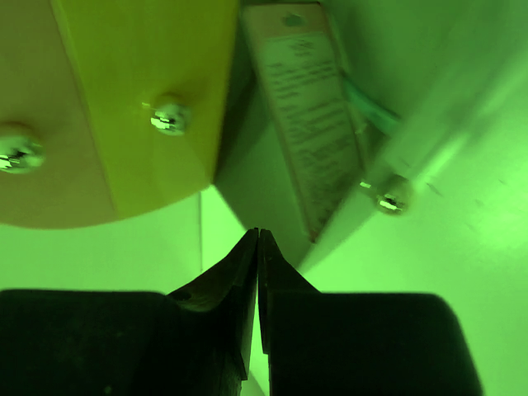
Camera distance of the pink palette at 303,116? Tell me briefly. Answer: I'd say 0.185 m.
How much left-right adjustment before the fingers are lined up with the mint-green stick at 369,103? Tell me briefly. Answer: Approximately 0.066 m to the right.
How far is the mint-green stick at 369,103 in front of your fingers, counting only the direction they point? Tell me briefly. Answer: Roughly 0.093 m.
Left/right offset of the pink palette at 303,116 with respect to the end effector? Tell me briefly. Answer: For the pink palette at 303,116: 0.024 m to the right.
